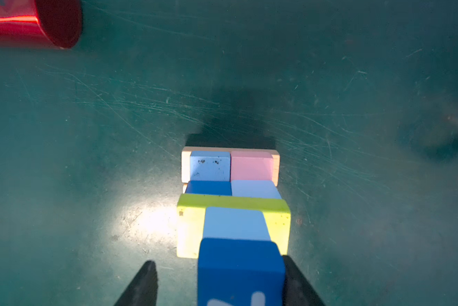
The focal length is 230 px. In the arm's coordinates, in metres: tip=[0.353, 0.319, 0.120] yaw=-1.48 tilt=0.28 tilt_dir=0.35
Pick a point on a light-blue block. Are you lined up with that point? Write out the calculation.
Light-blue block: at (209, 164)
Going straight down, the gripper lands at: (207, 271)
Error right in the picture: about -0.003 m
Error up in the picture: about 0.019 m
Picture right, in the arm's axes = (cos(yaw), sin(yaw)) = (cos(-1.48), sin(-1.48)) = (0.091, -0.996)
Picture up, in the arm's axes = (-sin(yaw), cos(yaw)) = (0.996, 0.091)
Move = error right * picture right + error up * picture up = -0.003 * (0.091, -0.996) + 0.019 * (0.996, 0.091) = (0.019, 0.005) m
Goal = tip + move = (0.353, 0.319) + (0.019, 0.005) = (0.372, 0.324) m
Length of the move = sqrt(0.019^2 + 0.005^2) = 0.01965 m
Lined up (within 0.02 m)? 0.01965 < 0.02, so yes
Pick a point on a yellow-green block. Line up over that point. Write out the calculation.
Yellow-green block: at (193, 203)
Going straight down, the gripper lands at: (207, 271)
Error right in the picture: about -0.010 m
Error up in the picture: about 0.011 m
Picture right, in the arm's axes = (cos(yaw), sin(yaw)) = (cos(-1.48), sin(-1.48)) = (0.091, -0.996)
Picture up, in the arm's axes = (-sin(yaw), cos(yaw)) = (0.996, 0.091)
Move = error right * picture right + error up * picture up = -0.010 * (0.091, -0.996) + 0.011 * (0.996, 0.091) = (0.010, 0.011) m
Goal = tip + move = (0.353, 0.319) + (0.010, 0.011) = (0.363, 0.330) m
Length of the move = sqrt(0.010^2 + 0.011^2) = 0.015 m
Already lined up (within 0.02 m)? 0.015 < 0.02, so yes
